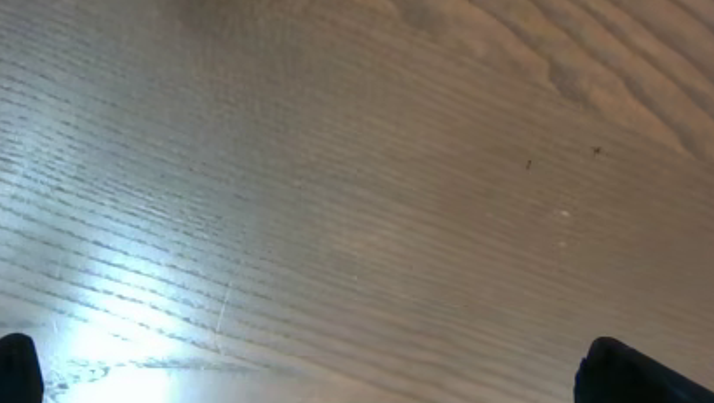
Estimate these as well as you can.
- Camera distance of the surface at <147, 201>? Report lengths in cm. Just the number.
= 23.7
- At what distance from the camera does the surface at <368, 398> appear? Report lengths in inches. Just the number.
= 12.3
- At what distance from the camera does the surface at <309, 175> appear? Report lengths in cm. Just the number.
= 25.5
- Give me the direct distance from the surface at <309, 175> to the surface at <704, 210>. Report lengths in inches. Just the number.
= 9.1
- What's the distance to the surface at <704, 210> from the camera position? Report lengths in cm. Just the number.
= 33.4
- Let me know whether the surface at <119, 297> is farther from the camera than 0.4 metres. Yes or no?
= no
